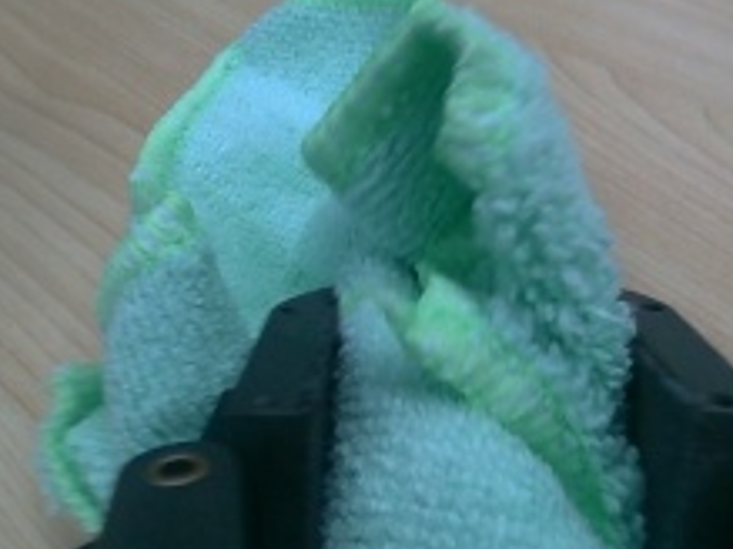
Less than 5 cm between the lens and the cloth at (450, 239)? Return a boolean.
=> False
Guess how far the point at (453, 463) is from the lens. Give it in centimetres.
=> 8.0
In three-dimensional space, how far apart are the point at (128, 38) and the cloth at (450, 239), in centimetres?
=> 19.3
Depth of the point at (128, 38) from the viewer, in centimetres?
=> 25.8
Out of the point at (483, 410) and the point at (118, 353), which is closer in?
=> point at (483, 410)
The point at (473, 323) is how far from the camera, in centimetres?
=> 9.0
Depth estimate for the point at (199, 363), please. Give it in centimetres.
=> 10.4
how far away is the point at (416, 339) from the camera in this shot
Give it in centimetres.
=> 9.0
